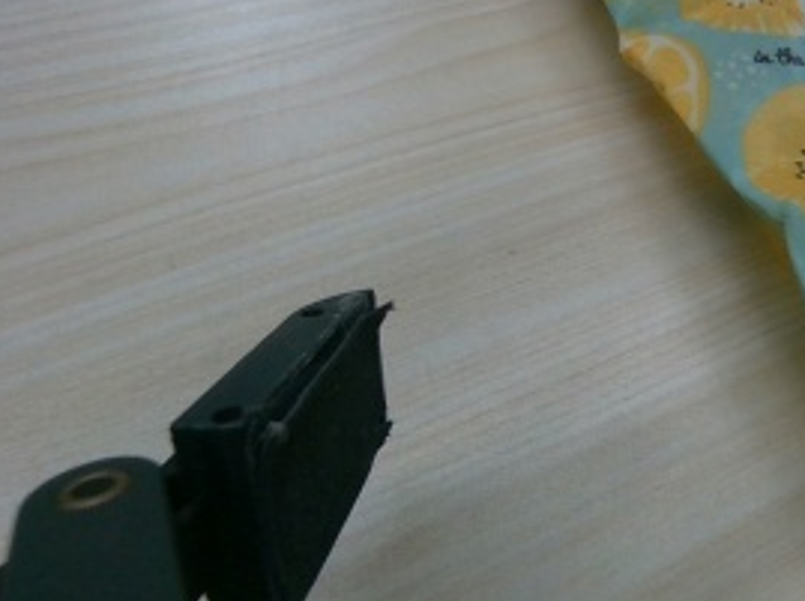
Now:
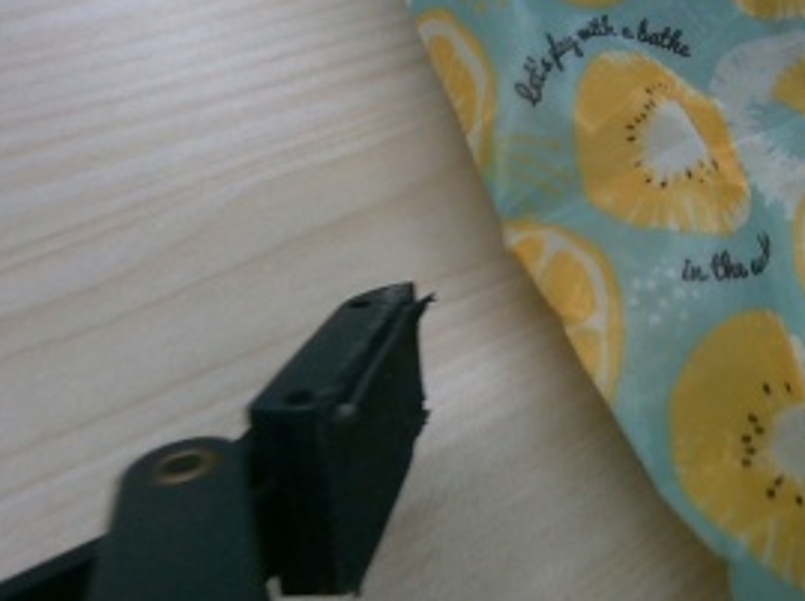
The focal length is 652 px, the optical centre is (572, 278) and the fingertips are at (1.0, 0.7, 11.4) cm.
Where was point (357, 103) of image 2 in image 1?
out of view
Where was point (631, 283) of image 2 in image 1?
[716, 63]
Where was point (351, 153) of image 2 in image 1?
[500, 9]
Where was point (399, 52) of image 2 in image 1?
out of view
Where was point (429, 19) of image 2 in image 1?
out of view
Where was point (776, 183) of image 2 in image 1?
out of view
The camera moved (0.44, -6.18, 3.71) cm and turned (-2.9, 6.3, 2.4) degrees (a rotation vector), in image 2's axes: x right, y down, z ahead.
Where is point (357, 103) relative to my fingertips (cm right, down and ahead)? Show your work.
In image 1: out of view, so can't triangulate
Estimated depth ≈ 16.3 cm
Right of the camera = (x - centre x) · depth / focal length = (357 - 572) · 16.3 / 652 = -5.4 cm
Down from the camera = (y - centre y) · depth / focal length = (103 - 278) · 16.3 / 652 = -4.4 cm
From the fingertips = (right, down, depth) - fingertips = (-5.4, -4.4, 16.3) - (1.0, 0.7, 11.4) = (-6.4, -5.1, 4.9) cm
Between the fingers? no
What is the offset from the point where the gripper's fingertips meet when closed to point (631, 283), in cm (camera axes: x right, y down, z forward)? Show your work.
In image 1: (716, 63)
Lens distortion: small
With the camera's turn undone = (716, 63) rotated by (2.9, -6.3, -2.4) degrees = (634, 25)
Disparity in y = 25 - 283 = -258 px
Pixels from centre = 25 - 278 = -253 px
Depth = (focal length · move down - pixels from centre · move ahead) / disparity = (652 · (-6.18) - (-253) · 3.71) / (-258) = (-4029.36 - (-938.63)) / (-258) = -3090.73 / (-258) = 12.0 cm
Right of the camera = (x - centre x) · depth / focal length = (631 - 572) · 12.0 / 652 = 1.1 cm
Down from the camera = (y - centre y) · depth / focal length = (283 - 278) · 12.0 / 652 = 0.1 cm
From the fingertips = (right, down, depth) - fingertips = (1.1, 0.1, 12.0) - (1.0, 0.7, 11.4) = (0.1, -0.6, 0.6) cm
Between the fingers? maybe
